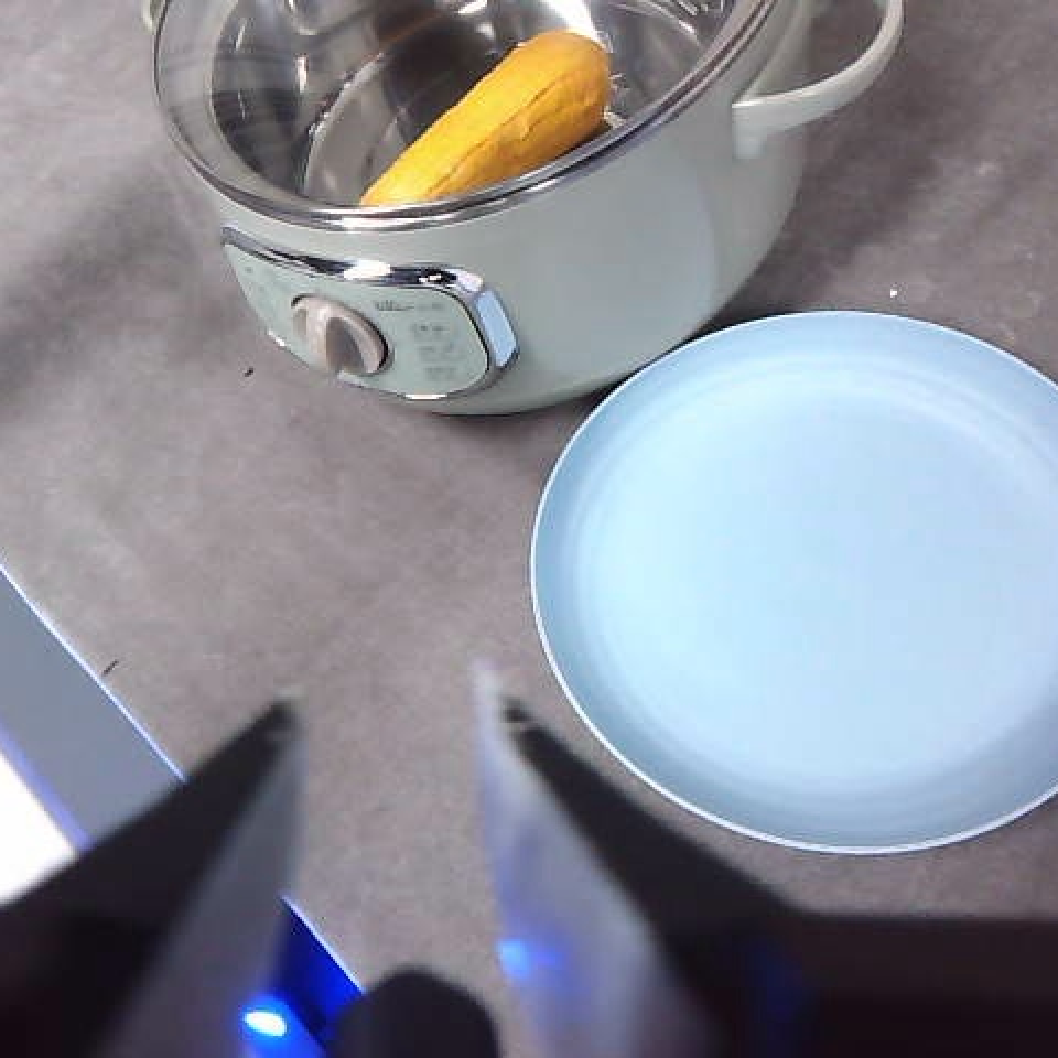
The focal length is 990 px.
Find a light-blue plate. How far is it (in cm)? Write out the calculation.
Pixel: (807, 549)
Endpoints: (807, 316), (807, 847)
Span in the image = 847 − 316 = 531 px
Actual span ≈ 19.6 cm
Distance from the camera = focal length × actual span / span in the image = 990 × 19.6 / 531 = 36.5 cm
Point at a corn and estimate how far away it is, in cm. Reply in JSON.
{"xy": [538, 104], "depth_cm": 39.7}
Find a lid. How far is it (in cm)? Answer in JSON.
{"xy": [294, 100], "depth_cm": 43.6}
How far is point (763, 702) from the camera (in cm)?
34.7
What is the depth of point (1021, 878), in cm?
30.7
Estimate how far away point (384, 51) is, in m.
0.453
